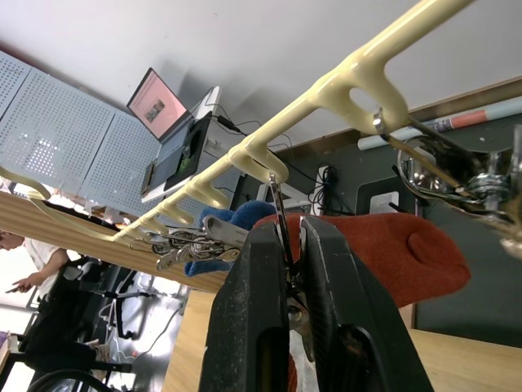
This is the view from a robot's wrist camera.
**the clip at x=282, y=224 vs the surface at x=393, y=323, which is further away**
the clip at x=282, y=224

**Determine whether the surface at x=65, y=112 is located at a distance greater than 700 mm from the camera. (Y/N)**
Y

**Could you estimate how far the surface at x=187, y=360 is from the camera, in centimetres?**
59.9 cm

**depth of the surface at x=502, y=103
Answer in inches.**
37.1 in

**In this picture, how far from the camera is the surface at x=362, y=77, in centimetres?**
7.9 cm

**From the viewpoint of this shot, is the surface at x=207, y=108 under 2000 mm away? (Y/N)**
Y

